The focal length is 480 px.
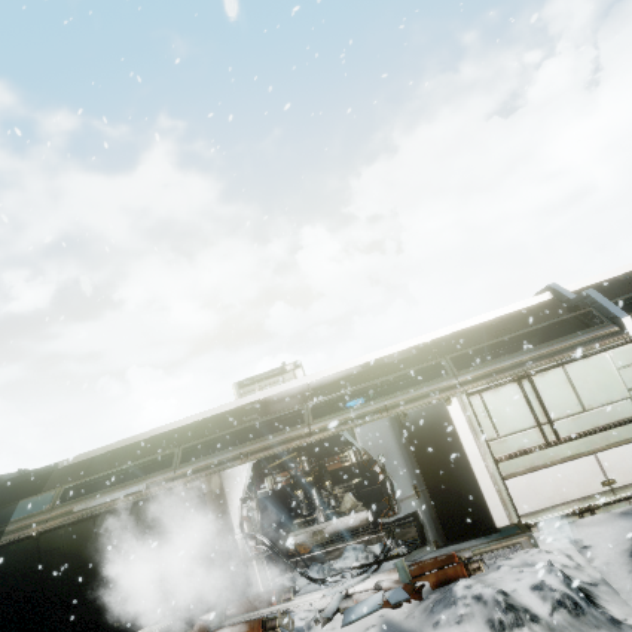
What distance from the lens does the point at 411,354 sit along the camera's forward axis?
13.5 metres

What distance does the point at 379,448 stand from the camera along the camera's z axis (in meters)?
10.2

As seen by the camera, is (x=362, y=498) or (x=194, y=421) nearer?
(x=194, y=421)

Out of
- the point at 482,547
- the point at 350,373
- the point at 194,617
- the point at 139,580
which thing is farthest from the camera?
the point at 350,373

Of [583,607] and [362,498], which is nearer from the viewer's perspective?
[583,607]

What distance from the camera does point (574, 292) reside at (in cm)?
1344

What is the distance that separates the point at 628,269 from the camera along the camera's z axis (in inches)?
537

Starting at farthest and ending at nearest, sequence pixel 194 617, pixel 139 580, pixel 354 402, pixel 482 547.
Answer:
pixel 354 402, pixel 139 580, pixel 194 617, pixel 482 547

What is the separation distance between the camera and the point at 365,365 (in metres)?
14.0

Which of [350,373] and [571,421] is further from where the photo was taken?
[350,373]

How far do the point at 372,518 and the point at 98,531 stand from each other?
8864 millimetres

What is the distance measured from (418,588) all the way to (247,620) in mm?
3194

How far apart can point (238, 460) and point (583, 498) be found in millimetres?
7231

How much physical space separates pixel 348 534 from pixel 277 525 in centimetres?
398

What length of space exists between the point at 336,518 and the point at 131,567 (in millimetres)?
7817

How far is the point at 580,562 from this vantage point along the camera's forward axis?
855 cm

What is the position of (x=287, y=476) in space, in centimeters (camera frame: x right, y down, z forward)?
(-121, 641, 1926)

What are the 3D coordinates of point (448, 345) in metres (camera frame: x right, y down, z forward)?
(3.52, 0.81, 13.28)

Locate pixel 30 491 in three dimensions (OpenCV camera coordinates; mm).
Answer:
(-8758, 5383, 14121)

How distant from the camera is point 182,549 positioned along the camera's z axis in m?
11.0

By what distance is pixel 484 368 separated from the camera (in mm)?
11274

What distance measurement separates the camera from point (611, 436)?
10097 millimetres

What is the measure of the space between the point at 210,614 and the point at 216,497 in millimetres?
2244
